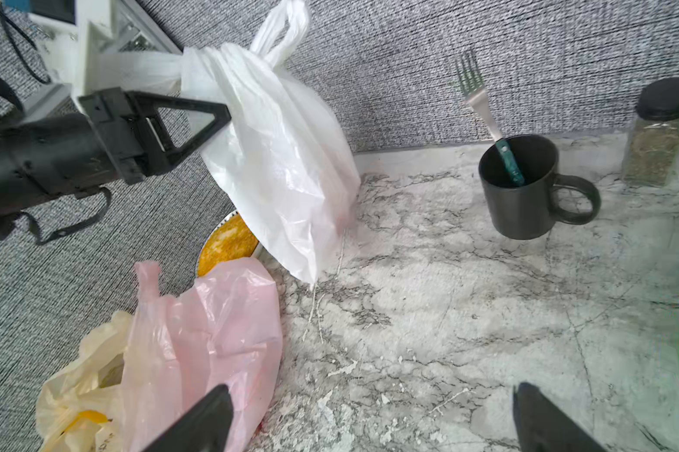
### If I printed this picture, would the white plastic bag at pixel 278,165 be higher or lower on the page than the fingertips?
higher

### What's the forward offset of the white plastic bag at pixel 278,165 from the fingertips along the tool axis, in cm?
23.7cm

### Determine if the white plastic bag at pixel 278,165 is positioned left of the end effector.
yes

